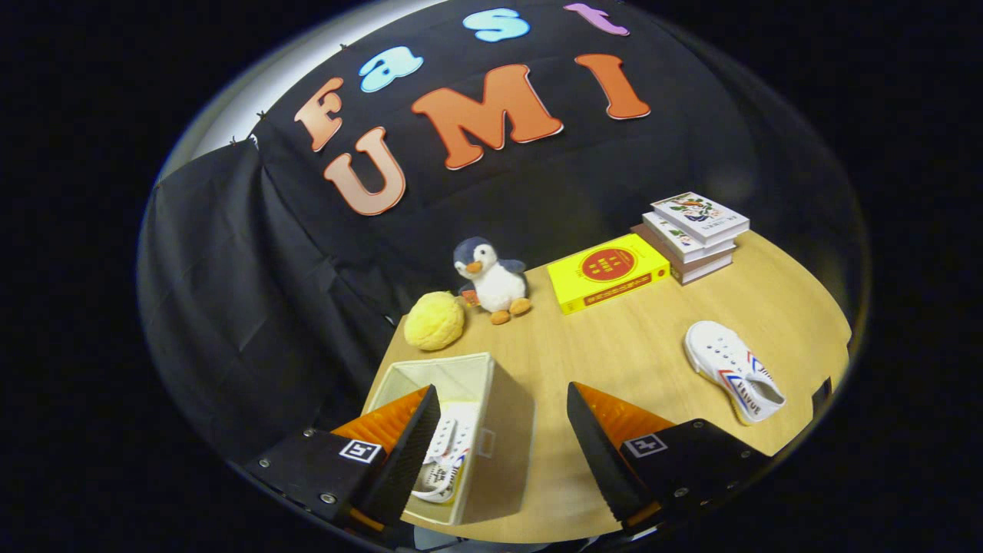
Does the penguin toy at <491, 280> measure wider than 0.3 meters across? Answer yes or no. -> No.
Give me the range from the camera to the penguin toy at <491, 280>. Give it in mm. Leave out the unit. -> 570
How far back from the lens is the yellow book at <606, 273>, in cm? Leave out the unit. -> 53.1
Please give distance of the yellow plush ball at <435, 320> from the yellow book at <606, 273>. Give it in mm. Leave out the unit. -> 407
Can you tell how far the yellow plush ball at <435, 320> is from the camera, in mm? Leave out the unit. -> 561
